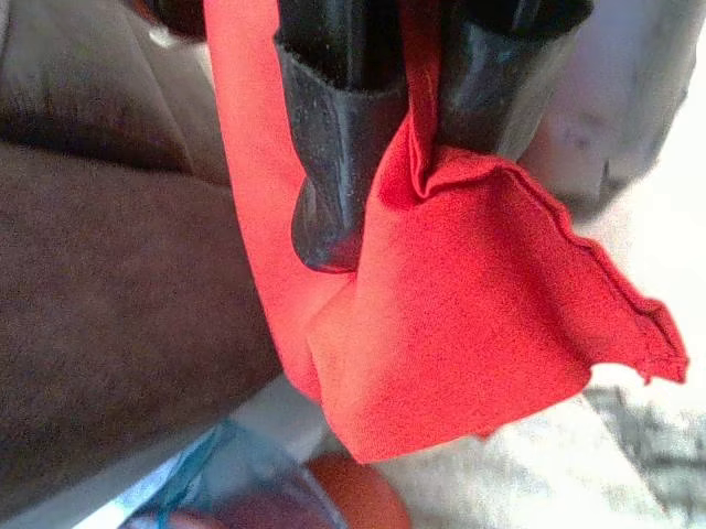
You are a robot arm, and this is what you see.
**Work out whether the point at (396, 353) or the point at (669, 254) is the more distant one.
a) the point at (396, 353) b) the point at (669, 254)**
b

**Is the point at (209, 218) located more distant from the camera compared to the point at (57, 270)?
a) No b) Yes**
b

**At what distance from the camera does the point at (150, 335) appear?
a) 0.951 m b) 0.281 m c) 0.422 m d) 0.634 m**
b

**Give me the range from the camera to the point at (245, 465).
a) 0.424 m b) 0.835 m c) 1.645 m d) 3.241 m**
a

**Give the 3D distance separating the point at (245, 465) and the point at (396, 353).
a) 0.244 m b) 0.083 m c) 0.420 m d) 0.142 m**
c

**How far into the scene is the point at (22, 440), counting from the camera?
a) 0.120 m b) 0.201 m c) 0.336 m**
b

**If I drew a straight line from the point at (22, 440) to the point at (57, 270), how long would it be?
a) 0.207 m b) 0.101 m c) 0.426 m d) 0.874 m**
b

